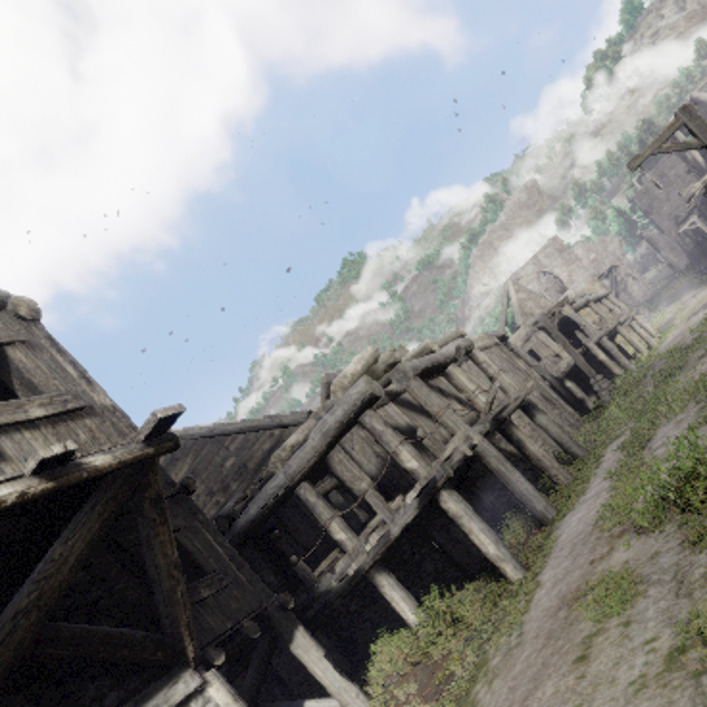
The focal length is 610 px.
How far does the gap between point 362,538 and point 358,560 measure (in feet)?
2.63

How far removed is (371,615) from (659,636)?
1112cm

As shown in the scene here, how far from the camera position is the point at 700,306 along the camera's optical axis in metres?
35.9

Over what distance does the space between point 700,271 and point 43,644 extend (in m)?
60.2

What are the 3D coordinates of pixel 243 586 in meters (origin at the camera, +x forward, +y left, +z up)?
(11.00, 1.96, -4.29)

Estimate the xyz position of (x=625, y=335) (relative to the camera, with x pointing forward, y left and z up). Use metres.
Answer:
(34.84, -16.06, 0.94)

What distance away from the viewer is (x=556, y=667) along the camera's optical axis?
614 centimetres

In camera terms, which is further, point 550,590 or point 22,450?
point 550,590

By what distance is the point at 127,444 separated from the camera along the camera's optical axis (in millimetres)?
8466

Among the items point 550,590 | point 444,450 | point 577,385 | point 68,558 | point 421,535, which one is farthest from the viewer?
point 577,385

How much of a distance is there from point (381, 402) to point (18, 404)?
1023 cm

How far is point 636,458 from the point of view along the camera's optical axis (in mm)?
10821

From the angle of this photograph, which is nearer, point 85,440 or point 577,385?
point 85,440

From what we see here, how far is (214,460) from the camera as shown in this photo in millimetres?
17274

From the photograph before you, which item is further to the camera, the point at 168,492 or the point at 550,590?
the point at 168,492

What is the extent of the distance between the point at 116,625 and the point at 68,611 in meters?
0.66

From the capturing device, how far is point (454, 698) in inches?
315

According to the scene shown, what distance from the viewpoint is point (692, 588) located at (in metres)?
5.36

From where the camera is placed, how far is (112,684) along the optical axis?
26.9ft

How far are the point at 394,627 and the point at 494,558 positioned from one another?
17.6 feet

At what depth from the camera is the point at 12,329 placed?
8.90m

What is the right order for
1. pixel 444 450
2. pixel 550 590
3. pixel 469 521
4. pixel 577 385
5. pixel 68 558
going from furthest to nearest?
pixel 577 385 → pixel 444 450 → pixel 469 521 → pixel 550 590 → pixel 68 558

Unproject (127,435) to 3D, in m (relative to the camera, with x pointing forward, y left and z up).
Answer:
(8.69, 3.01, -1.18)
